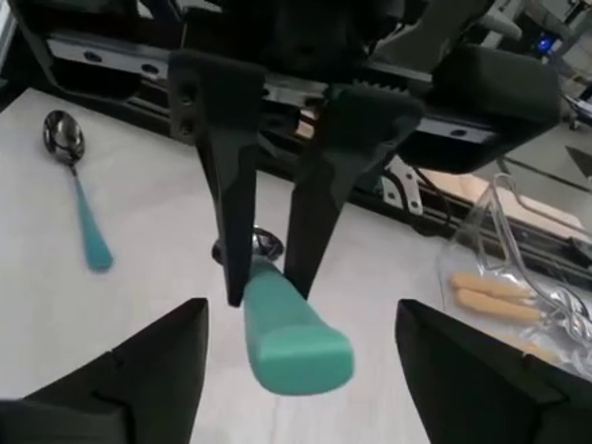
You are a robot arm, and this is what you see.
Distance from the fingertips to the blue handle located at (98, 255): 26.2 centimetres.
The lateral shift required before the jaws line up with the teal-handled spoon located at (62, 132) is 19.0 centimetres left.
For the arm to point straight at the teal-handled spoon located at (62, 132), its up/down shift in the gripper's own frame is 1.3 centimetres up.
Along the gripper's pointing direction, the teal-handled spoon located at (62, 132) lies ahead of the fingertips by 30.9 centimetres.
